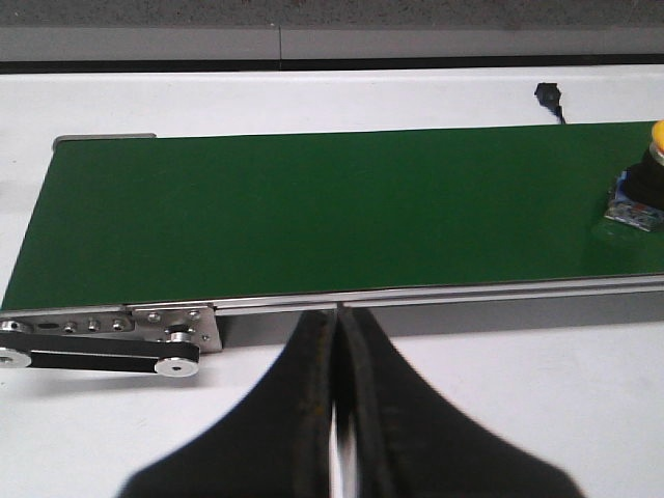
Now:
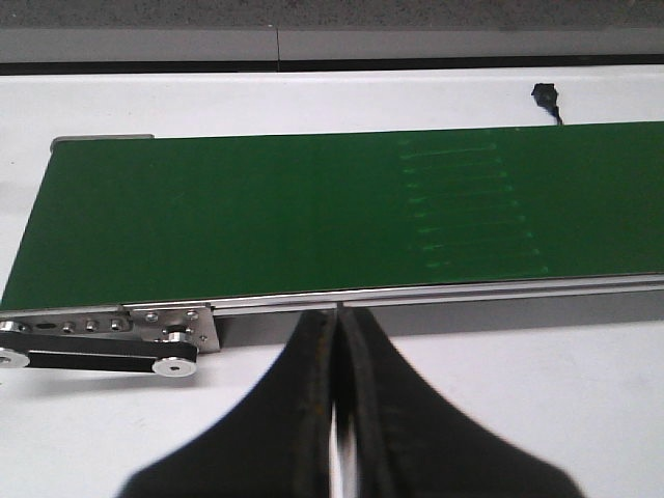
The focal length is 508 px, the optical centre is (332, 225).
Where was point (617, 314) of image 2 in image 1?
[620, 315]
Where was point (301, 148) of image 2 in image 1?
[303, 148]
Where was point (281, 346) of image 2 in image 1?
[282, 346]
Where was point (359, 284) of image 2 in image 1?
[359, 285]
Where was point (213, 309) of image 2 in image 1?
[215, 309]
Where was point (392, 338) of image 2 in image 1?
[392, 338]
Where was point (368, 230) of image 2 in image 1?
[370, 231]
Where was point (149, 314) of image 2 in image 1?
[152, 314]
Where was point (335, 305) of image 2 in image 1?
[335, 305]
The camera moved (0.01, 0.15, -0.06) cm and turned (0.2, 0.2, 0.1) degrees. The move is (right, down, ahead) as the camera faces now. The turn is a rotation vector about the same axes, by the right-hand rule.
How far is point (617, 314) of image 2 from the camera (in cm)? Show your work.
In image 1: (620, 315)
Lens distortion: small
Without the rotation = (620, 315) rotated by (-0.2, -0.2, -0.1) degrees = (618, 316)
Disparity in y = 316 - 314 = 2 px, too small to triangulate
Estimated depth ≈ 40.5 cm
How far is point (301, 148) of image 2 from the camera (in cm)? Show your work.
In image 1: (303, 148)
Lens distortion: small
Without the rotation = (303, 148) rotated by (-0.2, -0.2, -0.1) degrees = (301, 150)
Disparity in y = 150 - 148 = 2 px, too small to triangulate
Estimated depth ≈ 40.7 cm
